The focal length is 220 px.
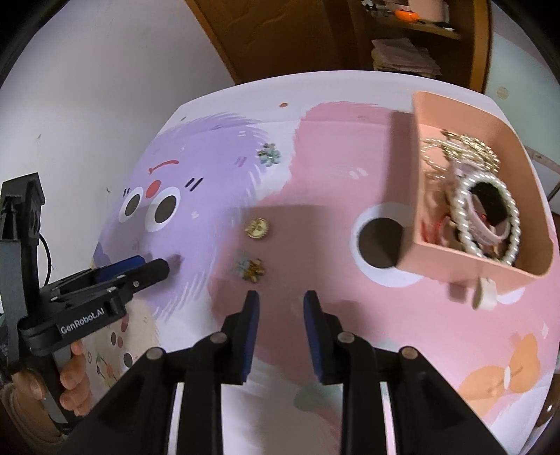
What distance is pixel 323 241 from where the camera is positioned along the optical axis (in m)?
0.162

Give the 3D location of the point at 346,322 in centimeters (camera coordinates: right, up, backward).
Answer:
(4.5, -5.5, -13.3)

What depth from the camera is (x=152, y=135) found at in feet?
2.548

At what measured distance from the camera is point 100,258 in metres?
0.263

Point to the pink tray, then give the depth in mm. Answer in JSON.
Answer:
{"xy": [452, 261], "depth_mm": 91}

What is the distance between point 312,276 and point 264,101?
0.893 ft

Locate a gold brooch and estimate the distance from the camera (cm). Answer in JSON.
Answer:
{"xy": [257, 228], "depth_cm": 18.1}

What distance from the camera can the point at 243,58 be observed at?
3.255 ft

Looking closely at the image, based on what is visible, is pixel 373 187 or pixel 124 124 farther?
pixel 124 124

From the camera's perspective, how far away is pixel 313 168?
19.3 cm

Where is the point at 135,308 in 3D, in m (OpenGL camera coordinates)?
(-0.166, -0.077, -0.196)

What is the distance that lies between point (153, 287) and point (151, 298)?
1.2 cm

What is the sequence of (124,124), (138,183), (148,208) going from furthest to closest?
(124,124) → (138,183) → (148,208)

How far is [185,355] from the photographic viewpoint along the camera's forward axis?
0.066m

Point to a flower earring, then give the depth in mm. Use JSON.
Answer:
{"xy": [250, 268], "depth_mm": 167}

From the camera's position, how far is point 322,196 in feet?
0.584

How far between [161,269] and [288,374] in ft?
0.431

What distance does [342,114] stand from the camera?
0.215m

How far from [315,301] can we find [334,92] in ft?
0.917

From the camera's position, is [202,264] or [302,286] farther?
[202,264]
